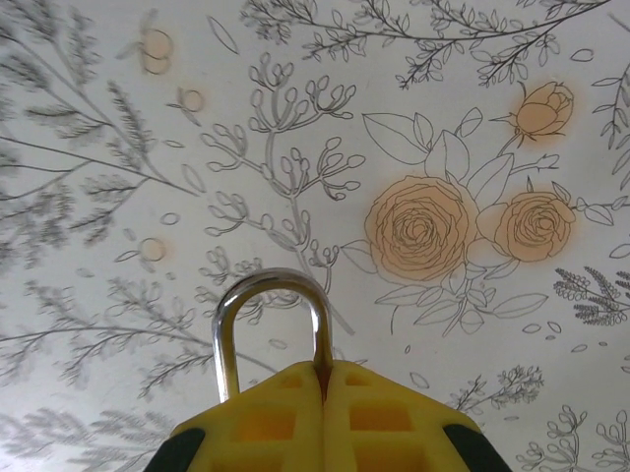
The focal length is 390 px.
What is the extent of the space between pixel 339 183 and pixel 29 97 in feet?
0.356

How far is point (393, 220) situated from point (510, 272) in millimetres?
48

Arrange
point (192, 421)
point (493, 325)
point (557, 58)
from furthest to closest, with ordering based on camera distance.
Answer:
point (493, 325)
point (557, 58)
point (192, 421)

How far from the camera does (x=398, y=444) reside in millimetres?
58

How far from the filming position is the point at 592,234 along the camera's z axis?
13.7 centimetres

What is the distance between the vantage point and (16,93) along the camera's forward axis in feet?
0.418

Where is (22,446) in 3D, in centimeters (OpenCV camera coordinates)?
(-12.5, 8.9, 16.1)

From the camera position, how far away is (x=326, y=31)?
0.122m

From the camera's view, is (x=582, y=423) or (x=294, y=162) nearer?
(x=294, y=162)

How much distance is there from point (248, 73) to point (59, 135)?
0.069m

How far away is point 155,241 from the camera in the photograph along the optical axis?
13.9 centimetres

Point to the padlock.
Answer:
(271,280)

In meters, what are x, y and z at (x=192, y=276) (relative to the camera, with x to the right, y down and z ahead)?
(-0.047, 0.015, 0.142)

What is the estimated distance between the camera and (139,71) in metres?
0.126

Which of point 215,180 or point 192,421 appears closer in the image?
point 192,421

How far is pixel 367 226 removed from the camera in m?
0.137

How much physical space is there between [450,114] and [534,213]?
4.7 centimetres

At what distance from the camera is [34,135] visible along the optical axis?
0.429ft
